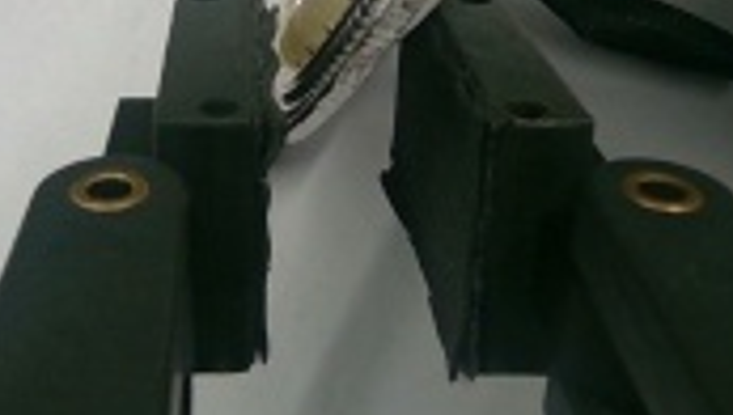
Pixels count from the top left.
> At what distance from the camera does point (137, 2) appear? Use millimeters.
163 millimeters.
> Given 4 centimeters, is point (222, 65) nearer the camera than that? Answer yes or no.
No.
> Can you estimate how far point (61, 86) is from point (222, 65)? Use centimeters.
7.4 centimeters.
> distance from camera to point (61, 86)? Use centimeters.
15.3 centimeters.
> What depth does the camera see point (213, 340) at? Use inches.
3.4 inches.
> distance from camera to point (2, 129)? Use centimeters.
14.9 centimeters.
